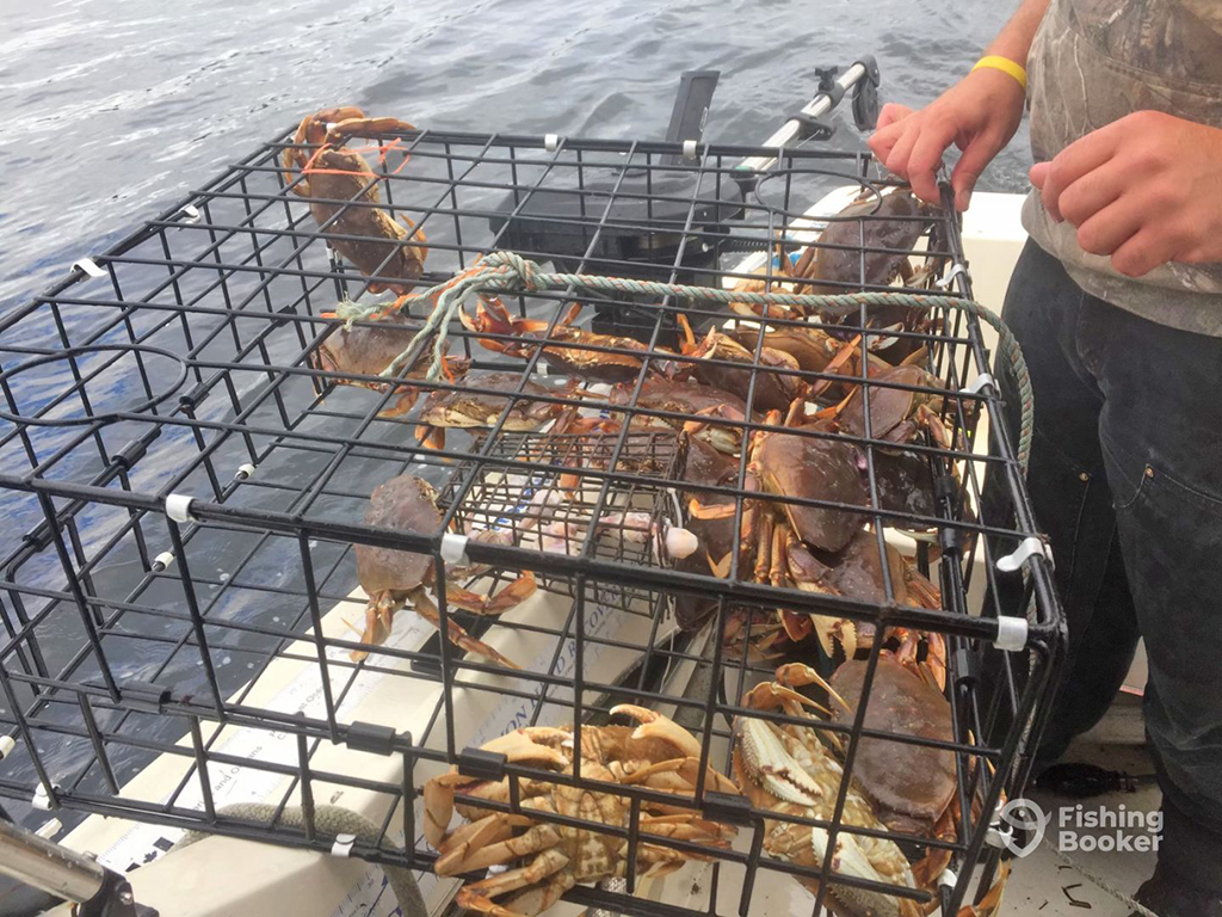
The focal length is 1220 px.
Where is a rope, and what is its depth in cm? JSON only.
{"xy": [541, 282], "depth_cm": 94.3}
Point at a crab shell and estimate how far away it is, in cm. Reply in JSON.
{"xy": [896, 762], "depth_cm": 90.5}
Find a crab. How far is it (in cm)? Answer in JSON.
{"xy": [563, 338], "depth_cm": 110.0}
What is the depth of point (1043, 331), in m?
1.058
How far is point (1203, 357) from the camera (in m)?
0.879
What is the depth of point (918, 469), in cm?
109.2
